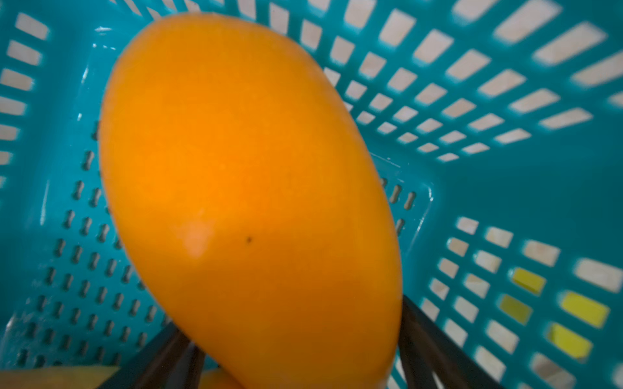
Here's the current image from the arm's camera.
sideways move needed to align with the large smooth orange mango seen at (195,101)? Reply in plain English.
Lining my fingers up with the large smooth orange mango seen at (195,101) takes a sideways move of 2.8 centimetres to the left.
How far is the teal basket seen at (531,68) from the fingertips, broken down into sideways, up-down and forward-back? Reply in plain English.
Along the gripper's own axes, the teal basket is offset from the fingertips by 6.5 centimetres to the right, 8.8 centimetres up and 0.9 centimetres forward.
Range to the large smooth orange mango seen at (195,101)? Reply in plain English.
In this image, the depth of the large smooth orange mango seen at (195,101) is roughly 5.6 centimetres.
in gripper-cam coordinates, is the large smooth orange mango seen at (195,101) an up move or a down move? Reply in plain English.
Aiming the end effector at the large smooth orange mango seen at (195,101) requires, in the camera image, a move up.
